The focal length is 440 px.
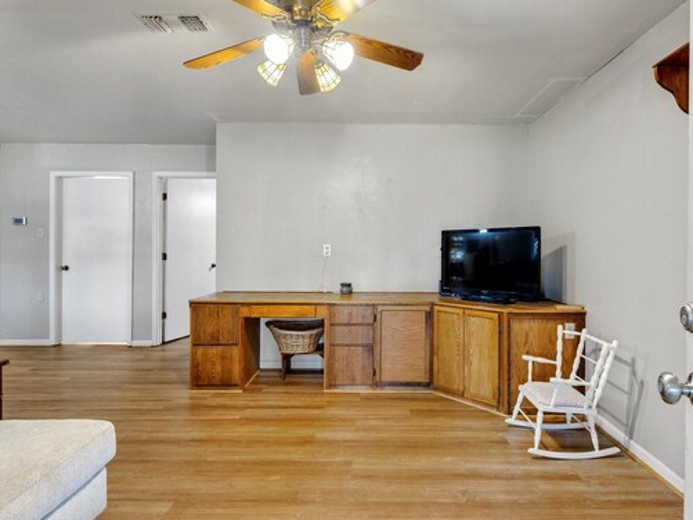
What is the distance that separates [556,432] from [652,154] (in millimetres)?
1840

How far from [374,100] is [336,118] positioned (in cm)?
62

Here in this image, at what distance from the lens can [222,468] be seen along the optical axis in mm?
2504

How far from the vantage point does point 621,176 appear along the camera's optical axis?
2.59m

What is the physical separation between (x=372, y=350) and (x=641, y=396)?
6.42 feet

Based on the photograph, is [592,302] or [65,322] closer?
[592,302]

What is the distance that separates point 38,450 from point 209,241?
176 inches

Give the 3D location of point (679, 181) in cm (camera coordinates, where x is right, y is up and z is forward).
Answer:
(168, 39, 209)

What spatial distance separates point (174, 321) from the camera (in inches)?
227

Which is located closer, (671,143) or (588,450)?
(671,143)

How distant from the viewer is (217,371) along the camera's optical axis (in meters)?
3.77

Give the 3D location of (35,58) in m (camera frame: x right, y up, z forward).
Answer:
(-2.05, 1.34, 3.02)

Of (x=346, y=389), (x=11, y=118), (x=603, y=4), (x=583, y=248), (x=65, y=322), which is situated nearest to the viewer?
(x=603, y=4)

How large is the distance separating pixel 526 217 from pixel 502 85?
54.8 inches

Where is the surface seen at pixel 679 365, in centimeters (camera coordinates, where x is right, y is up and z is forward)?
(169, -54, 212)

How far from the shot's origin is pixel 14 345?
18.4 feet

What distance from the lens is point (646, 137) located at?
235 centimetres

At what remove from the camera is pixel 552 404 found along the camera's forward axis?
2468 mm

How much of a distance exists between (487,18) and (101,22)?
2132mm

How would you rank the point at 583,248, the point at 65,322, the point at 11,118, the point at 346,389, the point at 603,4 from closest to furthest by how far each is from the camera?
the point at 603,4 < the point at 583,248 < the point at 346,389 < the point at 11,118 < the point at 65,322

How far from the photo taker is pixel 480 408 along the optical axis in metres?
3.28

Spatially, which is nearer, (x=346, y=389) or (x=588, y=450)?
(x=588, y=450)

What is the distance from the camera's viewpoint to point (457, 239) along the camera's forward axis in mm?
3780
